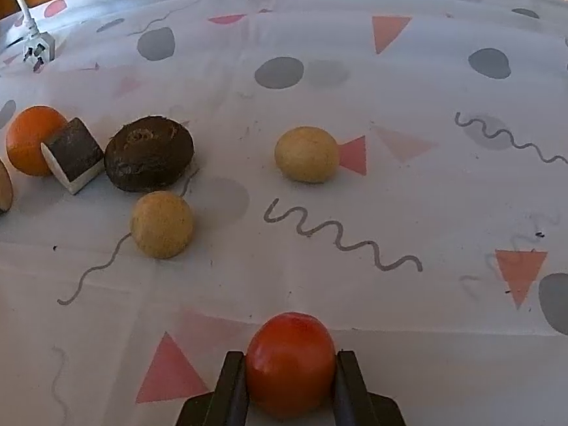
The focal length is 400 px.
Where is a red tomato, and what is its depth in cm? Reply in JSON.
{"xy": [292, 362], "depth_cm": 10.7}
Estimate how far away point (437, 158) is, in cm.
17.9
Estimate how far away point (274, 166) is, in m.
0.18
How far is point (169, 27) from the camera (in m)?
0.24
